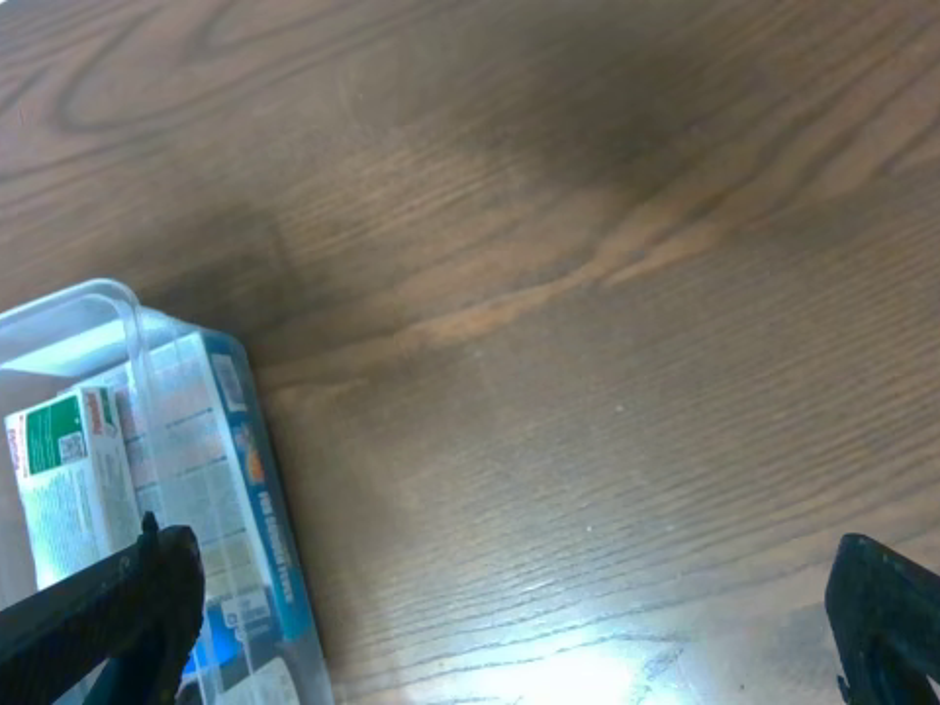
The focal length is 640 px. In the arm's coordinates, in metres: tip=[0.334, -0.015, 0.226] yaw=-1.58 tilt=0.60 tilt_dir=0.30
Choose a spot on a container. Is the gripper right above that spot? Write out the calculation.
Container: at (6, 363)
Where the gripper would land: (609, 481)
Error right in the picture ~ -0.298 m
Error up in the picture ~ 0.058 m
Picture right, in the arm's axes = (cos(yaw), sin(yaw)) = (cos(-1.58), sin(-1.58)) = (-0.009, -1.000)
Picture up, in the arm's axes = (-sin(yaw), cos(yaw)) = (1.000, -0.009)
Move = error right * picture right + error up * picture up = -0.298 * (-0.009, -1.000) + 0.058 * (1.000, -0.009) = (0.061, 0.297) m
New position = tip + move = (0.334, -0.015) + (0.061, 0.297) = (0.395, 0.282) m
Length of the move = sqrt(0.061**2 + 0.297**2) = 0.303 m
Lined up (within 0.02 m)? 0.303 >= 0.02, so no
